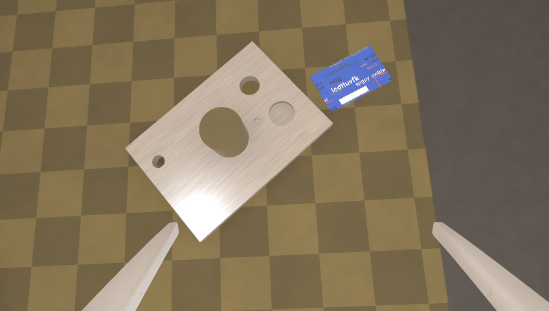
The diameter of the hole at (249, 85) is 2.5 centimeters.
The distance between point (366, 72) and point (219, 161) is 20.9 centimeters.
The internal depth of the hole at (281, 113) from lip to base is 0.7 centimeters.
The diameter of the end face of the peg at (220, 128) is 4.6 centimeters.
